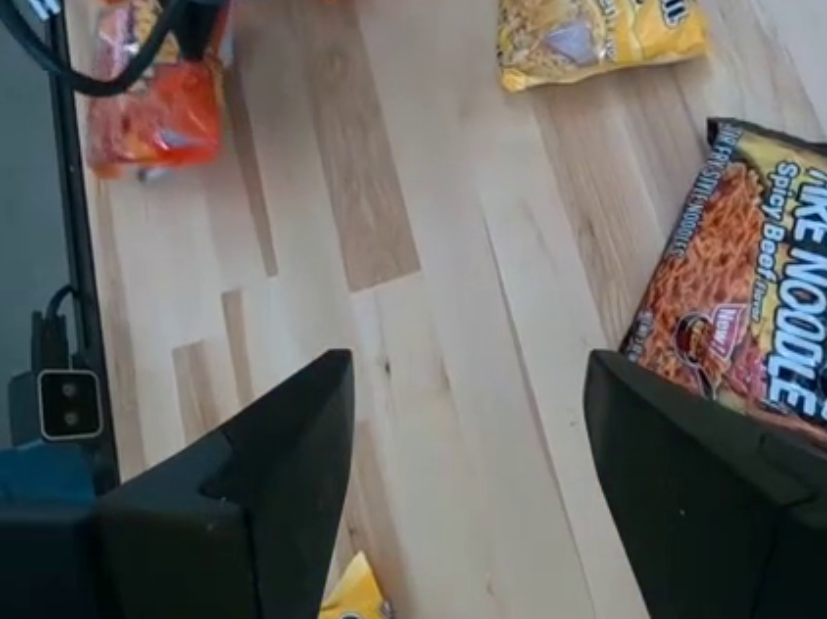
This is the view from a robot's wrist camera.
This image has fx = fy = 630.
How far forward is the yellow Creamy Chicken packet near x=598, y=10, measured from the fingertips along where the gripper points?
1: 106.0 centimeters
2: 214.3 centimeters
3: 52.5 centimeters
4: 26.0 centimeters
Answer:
4: 26.0 centimeters
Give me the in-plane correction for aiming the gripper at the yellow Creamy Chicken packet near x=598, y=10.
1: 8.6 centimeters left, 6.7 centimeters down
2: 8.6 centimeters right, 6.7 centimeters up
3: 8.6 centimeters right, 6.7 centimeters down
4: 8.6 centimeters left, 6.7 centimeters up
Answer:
2: 8.6 centimeters right, 6.7 centimeters up
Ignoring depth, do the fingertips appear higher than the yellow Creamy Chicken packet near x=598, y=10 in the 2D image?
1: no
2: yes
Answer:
1: no
